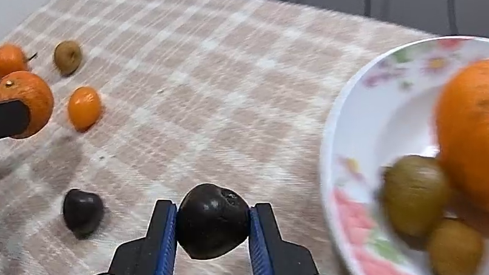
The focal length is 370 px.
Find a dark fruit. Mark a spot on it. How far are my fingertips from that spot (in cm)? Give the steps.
Where the fingertips would meet: at (212, 222), depth ~ 12.9 cm
Dark fruit: at (210, 221), depth ~ 11.1 cm
Ahead = object depth - fingertip depth = 11.1 - 12.9 = -1.8 cm
Right of the fingertips ~ -0.1 cm
Down from the fingertips ~ -0.5 cm
Distance = sqrt(ahead**2 + right**2 + down**2) = sqrt((-1.8)**2 + (-0.1)**2 + (-0.5)**2) = 1.9 cm
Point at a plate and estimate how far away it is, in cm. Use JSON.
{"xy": [352, 112], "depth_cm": 16.7}
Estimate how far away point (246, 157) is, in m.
0.200
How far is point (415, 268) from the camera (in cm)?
12.4
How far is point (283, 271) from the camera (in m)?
0.083
